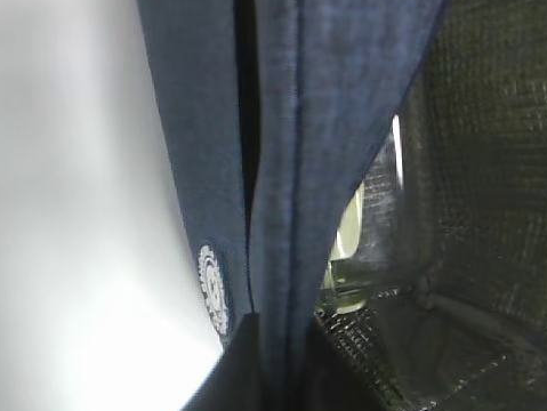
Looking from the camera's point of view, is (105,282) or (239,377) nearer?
(239,377)

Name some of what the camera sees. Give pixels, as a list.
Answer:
- clear lunch box (345, 262)
- white logo (212, 288)

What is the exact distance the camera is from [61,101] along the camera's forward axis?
0.739ft

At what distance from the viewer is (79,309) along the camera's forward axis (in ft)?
0.78

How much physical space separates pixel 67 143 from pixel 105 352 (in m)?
0.09

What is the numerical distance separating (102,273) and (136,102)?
75mm

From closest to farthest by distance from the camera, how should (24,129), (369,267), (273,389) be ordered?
(273,389) → (24,129) → (369,267)

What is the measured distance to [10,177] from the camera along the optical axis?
0.715ft

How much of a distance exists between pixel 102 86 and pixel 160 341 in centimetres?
11.6

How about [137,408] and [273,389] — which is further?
[137,408]

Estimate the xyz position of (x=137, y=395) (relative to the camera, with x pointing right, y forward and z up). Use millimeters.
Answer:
(-61, 255, -86)

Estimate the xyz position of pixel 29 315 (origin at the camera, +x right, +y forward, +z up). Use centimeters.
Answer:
(-9.8, 22.7, -4.4)

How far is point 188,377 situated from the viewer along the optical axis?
0.27 meters

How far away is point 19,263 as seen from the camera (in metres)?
0.22

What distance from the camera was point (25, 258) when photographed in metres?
0.22

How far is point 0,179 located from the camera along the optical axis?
0.22 metres

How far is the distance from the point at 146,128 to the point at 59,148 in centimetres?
3.7

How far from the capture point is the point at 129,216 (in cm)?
24.4
